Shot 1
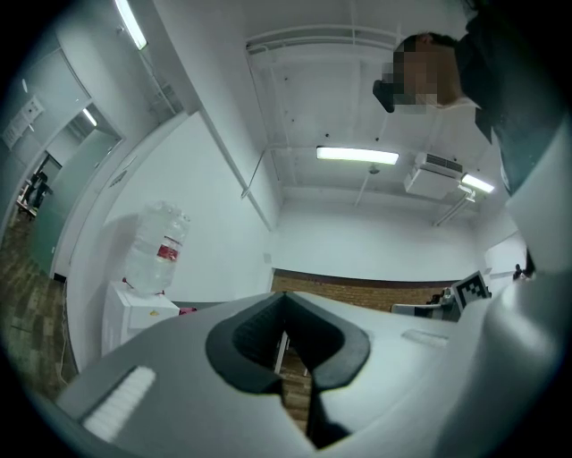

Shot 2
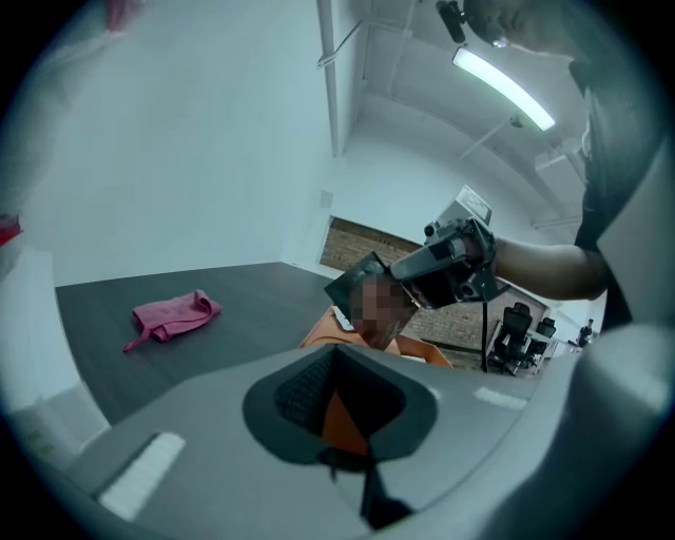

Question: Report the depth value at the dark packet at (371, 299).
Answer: Around 17 cm

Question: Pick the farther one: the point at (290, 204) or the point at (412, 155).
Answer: The point at (412, 155)

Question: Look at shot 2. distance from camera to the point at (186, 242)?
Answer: Around 37 cm

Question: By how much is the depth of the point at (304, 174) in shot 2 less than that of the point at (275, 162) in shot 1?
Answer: 125 cm

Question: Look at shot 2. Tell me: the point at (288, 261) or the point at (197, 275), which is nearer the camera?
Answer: The point at (197, 275)

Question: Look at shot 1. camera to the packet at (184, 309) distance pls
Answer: Around 65 cm

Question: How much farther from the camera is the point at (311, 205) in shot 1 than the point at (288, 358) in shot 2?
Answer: 282 cm

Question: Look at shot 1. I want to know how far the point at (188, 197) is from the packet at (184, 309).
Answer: Around 77 cm

